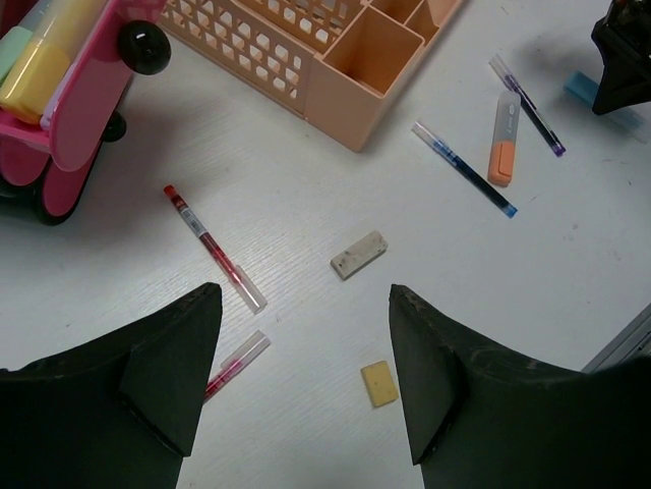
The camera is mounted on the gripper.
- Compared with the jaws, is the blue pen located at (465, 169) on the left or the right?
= right
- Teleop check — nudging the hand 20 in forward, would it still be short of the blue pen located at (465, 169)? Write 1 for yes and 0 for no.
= 0
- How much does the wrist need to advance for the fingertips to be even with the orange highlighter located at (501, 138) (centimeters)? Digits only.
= 28.7
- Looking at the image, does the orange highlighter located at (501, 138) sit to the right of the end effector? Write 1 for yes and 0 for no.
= 1
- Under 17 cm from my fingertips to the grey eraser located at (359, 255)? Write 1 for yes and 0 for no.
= 0
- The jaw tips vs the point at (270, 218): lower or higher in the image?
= lower
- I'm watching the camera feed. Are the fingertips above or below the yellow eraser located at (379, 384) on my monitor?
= above
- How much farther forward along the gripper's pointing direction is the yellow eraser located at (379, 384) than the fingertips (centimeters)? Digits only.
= 4.3
